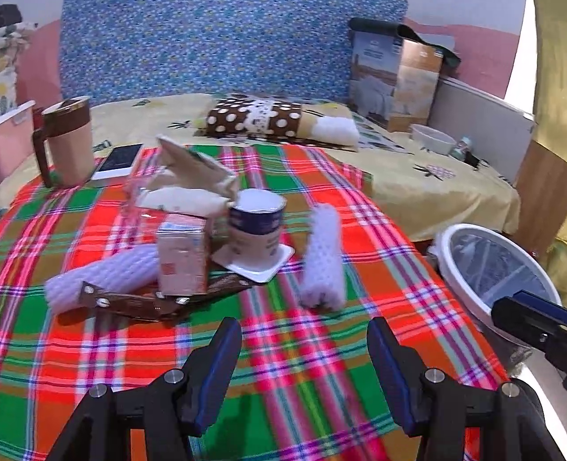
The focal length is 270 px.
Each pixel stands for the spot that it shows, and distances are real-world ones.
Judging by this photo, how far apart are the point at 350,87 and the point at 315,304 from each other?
59.80 inches

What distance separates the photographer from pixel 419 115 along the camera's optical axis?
1216 mm

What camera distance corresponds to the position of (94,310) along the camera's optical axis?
0.608 feet

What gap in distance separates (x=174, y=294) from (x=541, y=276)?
0.523 meters

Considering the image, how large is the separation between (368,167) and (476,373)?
2.095 feet

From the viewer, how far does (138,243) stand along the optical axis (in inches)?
10.15

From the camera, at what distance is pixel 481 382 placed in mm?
160

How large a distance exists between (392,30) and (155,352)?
4.353 ft

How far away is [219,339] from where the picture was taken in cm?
9.8

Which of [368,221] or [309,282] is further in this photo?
[368,221]

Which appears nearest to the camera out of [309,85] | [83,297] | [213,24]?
[83,297]

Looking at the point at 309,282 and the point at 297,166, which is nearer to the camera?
the point at 309,282

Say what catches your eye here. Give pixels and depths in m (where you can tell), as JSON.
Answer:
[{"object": "yogurt cup", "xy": [255, 235], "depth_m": 0.225}, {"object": "pink carton", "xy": [182, 260], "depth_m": 0.183}, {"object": "mug", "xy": [66, 144]}, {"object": "brown wrapper", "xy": [162, 300], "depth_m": 0.187}, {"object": "plaid cloth", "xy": [318, 384], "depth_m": 0.163}]

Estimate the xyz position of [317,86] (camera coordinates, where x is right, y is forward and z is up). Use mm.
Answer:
(178, 1398, 824)

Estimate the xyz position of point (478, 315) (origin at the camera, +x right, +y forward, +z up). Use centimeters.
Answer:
(21.5, 23.6, -9.1)

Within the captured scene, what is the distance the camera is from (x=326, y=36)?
1.218 meters

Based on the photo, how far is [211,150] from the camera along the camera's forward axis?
43.9cm

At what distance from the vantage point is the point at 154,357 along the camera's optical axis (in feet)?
0.541
